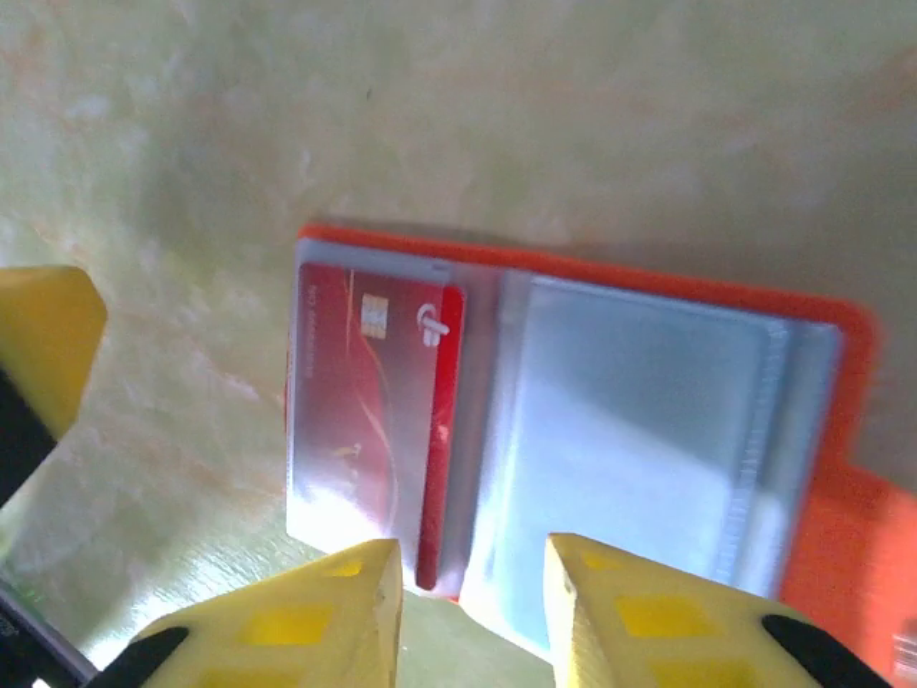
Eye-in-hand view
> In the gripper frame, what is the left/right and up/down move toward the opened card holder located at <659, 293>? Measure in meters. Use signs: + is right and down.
(0.042, -0.031)
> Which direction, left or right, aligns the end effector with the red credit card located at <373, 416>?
left
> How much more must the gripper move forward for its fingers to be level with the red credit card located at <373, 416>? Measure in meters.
0.064
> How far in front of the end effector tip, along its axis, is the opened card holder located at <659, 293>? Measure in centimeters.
4.8
